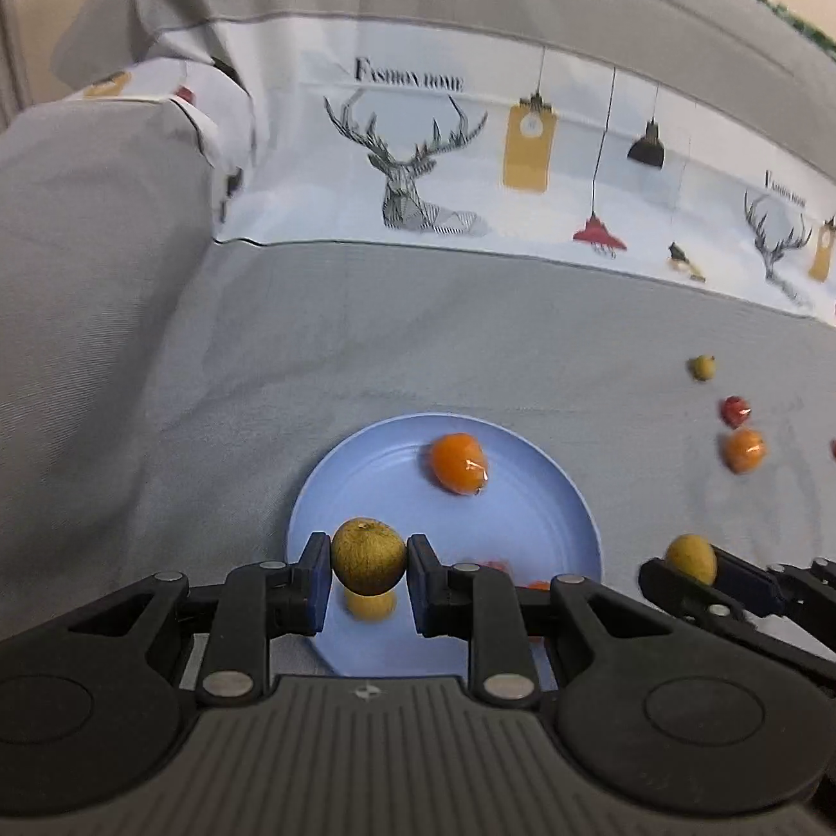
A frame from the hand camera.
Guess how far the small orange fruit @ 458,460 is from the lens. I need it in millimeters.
I'd say 308 mm.
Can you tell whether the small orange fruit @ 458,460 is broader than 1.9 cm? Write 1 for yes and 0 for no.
1
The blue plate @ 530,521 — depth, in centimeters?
The camera is 30.8 cm from the blue plate @ 530,521.
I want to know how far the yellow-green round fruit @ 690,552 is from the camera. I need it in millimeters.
Roughly 163 mm.
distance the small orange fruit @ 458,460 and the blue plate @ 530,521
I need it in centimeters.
My estimate is 6.6 cm.
